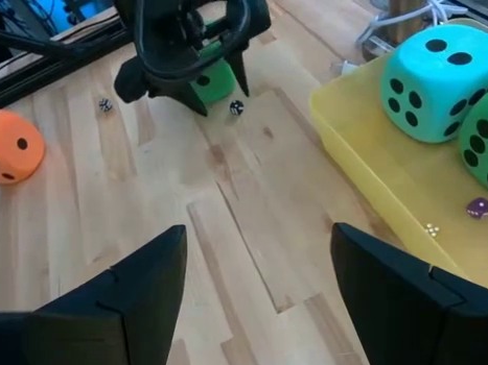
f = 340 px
Check whether the small purple die at [479, 208] sits less than 150 millimeters away from the jaw tips.
Answer:
no
How far off is the tray at [414, 180] from the hand's fingertips (millimetres)?
Answer:
280 millimeters
